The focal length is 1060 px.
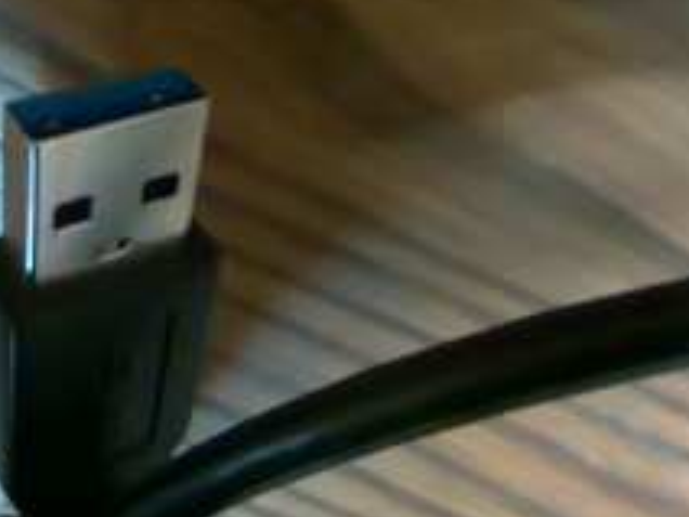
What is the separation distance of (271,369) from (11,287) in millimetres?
31

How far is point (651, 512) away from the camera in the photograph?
0.381 ft

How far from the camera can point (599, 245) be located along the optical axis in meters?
0.094

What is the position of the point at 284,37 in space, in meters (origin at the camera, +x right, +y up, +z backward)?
(-0.005, 0.016, -0.079)

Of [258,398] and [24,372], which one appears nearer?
[24,372]

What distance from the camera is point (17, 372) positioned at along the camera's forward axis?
76mm

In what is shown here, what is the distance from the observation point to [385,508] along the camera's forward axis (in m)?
0.113

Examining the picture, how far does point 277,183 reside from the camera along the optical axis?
0.087m

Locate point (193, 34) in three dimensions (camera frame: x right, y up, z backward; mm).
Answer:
(-11, 17, -78)

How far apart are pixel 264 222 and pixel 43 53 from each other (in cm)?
2.3

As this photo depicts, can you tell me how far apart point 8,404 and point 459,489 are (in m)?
0.050

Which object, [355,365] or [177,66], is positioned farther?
[355,365]

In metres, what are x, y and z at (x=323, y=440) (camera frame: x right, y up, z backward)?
(-0.002, -0.013, -0.080)

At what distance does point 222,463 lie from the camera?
83 mm

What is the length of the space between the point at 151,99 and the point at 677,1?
38 mm

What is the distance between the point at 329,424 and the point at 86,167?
26 mm

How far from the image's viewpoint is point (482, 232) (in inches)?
3.64

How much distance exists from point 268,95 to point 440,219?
0.061ft

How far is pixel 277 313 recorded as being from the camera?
0.095 metres

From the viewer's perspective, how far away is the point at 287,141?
3.34 inches
